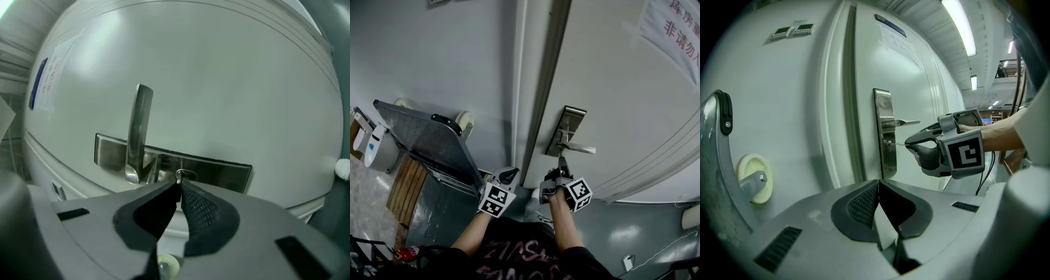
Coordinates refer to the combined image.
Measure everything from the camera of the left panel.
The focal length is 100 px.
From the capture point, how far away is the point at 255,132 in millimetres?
160

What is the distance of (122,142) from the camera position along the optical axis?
18.0cm

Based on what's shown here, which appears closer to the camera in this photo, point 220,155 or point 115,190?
point 220,155

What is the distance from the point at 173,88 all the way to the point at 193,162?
0.446ft

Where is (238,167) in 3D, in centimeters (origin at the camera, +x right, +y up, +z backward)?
(11.7, -5.4, -16.4)

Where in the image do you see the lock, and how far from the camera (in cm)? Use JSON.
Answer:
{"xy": [185, 174], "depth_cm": 17.1}

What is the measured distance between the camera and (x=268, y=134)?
6.19 inches

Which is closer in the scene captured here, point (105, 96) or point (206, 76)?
point (206, 76)

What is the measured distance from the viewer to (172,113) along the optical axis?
0.17m

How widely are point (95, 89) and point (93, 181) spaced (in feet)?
0.72

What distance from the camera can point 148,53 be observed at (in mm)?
163

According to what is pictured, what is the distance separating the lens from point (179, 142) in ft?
0.57

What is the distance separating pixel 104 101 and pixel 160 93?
126 mm

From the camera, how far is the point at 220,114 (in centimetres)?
16.3

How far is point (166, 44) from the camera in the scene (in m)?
0.16

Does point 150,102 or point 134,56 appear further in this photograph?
point 134,56

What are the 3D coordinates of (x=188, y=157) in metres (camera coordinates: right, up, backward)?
(0.023, -0.030, -0.172)

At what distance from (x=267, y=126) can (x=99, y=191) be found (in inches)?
16.86
